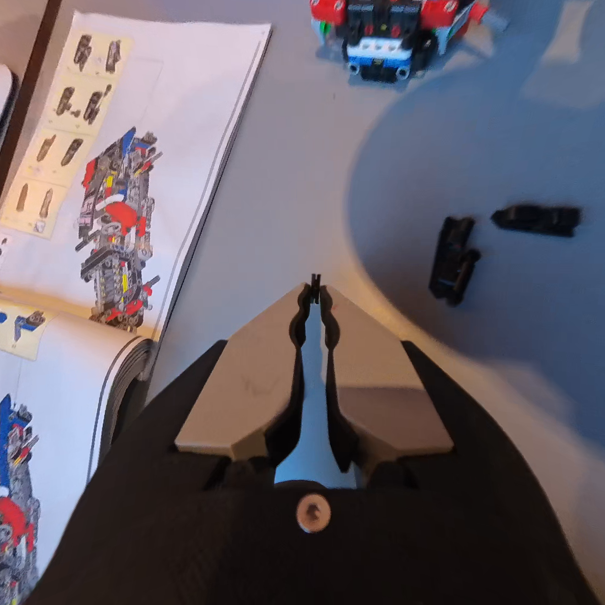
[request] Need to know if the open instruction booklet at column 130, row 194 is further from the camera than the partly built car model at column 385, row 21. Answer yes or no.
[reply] Yes
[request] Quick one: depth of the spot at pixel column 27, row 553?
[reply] Approximately 179 mm
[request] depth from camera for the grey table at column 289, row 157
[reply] Approximately 201 mm
